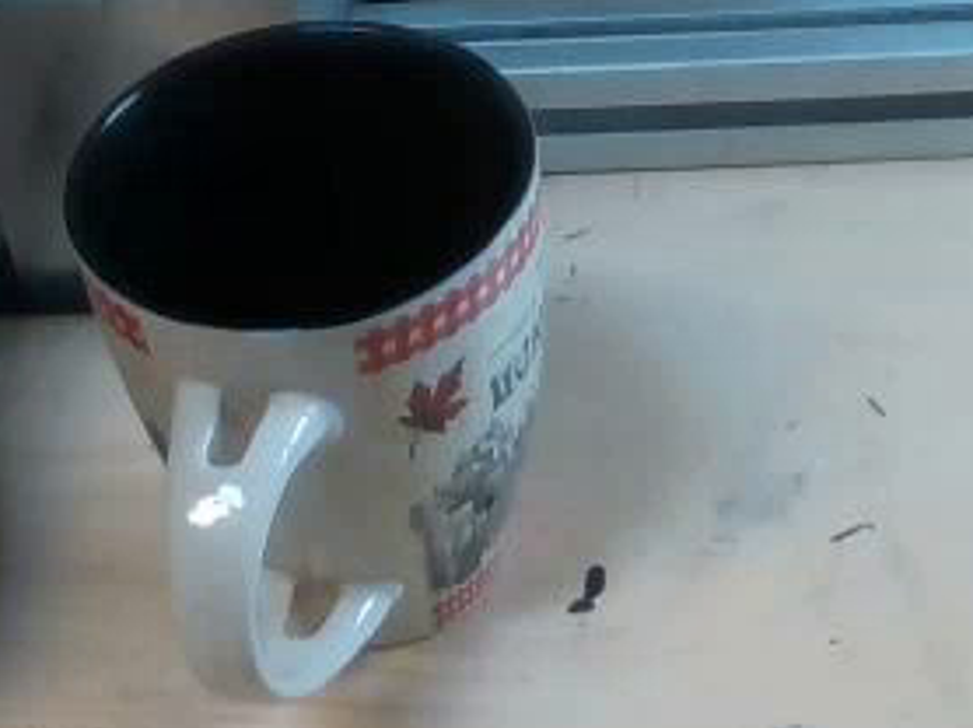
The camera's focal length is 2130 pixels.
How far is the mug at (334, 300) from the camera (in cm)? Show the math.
Physical size ≈ 11.9 cm
Edge pixels: (259, 29), (427, 636)
Size in the image = √((427 - 259)² + (636 - 29)²) = 630 px
Distance from the camera = focal length · physical size / size in the image = 2130 · 11.9 / 630 = 40.2 cm
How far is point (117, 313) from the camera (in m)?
0.36
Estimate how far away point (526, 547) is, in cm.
44.7
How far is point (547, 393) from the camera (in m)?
0.48
